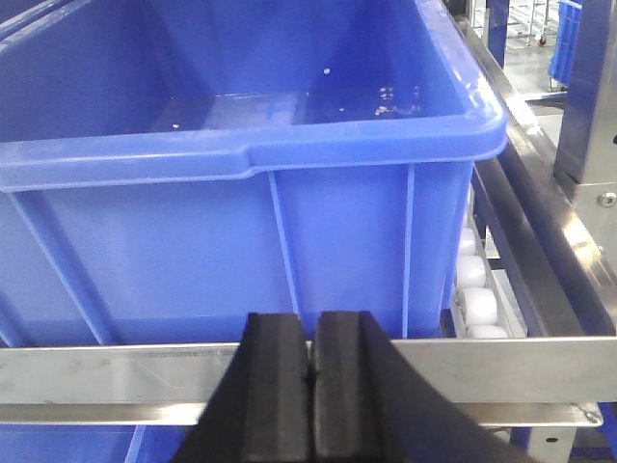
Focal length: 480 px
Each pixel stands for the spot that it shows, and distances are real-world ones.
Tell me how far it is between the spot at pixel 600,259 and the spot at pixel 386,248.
0.178 metres.
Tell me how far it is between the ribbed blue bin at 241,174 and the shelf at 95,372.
0.210 metres.
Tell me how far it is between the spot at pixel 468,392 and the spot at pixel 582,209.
0.185 metres.
